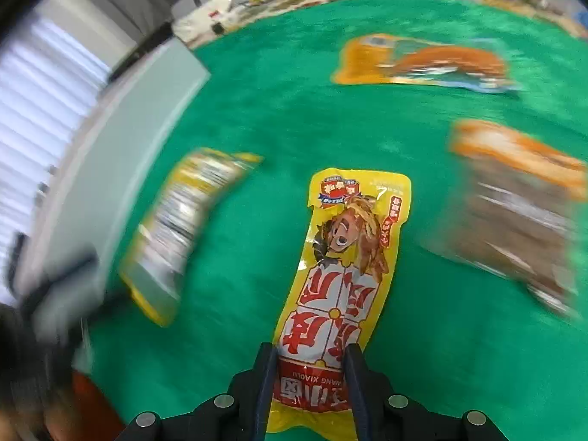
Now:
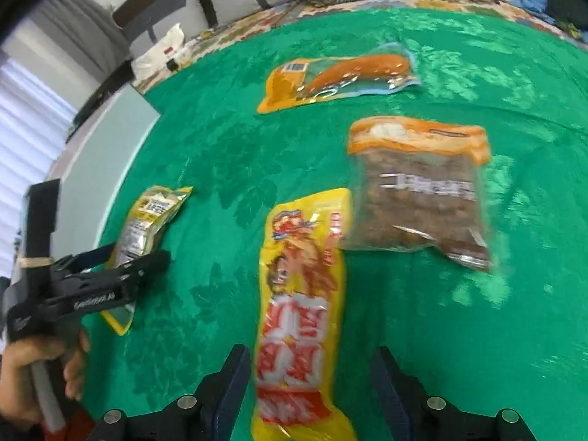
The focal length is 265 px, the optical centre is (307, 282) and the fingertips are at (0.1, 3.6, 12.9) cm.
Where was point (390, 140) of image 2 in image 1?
[499, 151]
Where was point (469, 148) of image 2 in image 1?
[573, 182]
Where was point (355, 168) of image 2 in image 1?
[452, 168]
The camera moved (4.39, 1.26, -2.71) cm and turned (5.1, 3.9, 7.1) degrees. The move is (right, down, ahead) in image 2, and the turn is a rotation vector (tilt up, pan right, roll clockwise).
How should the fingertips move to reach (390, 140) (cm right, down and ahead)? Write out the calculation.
Same point in image 1: (499, 151)
Lens distortion: too large to triangulate
Estimated depth ≈ 16.2 cm
Right of the camera ≈ 5.9 cm
Down from the camera ≈ -10.1 cm
From the fingertips = (right, down, depth) - fingertips = (5.9, -10.1, 16.2) - (0.1, 3.6, 12.9) = (5.8, -13.7, 3.3) cm
Would closing now pinch that exact spot? no
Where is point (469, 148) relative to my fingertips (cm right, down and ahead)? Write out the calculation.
Same point in image 1: (573, 182)
Lens distortion: too large to triangulate
Estimated depth ≈ 14.7 cm
Right of the camera ≈ 11.8 cm
Down from the camera ≈ -9.7 cm
From the fingertips = (right, down, depth) - fingertips = (11.8, -9.7, 14.7) - (0.1, 3.6, 12.9) = (11.7, -13.3, 1.8) cm
Would closing now pinch that exact spot? no
